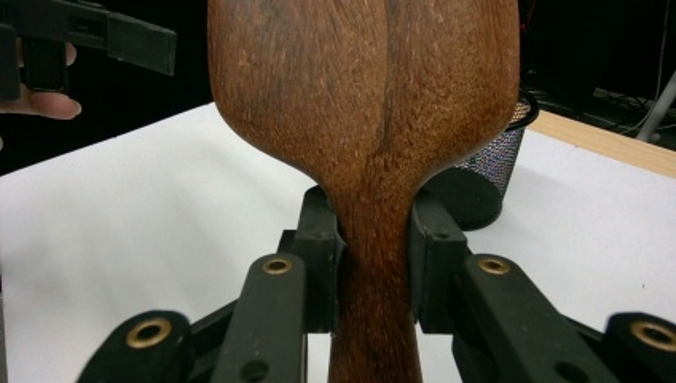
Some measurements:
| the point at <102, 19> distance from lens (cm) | 18.5 |
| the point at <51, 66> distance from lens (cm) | 19.1 |
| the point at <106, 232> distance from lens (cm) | 30.7 |
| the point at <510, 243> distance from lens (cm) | 27.1 |
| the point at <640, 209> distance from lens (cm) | 29.0 |
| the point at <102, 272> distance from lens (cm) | 27.2 |
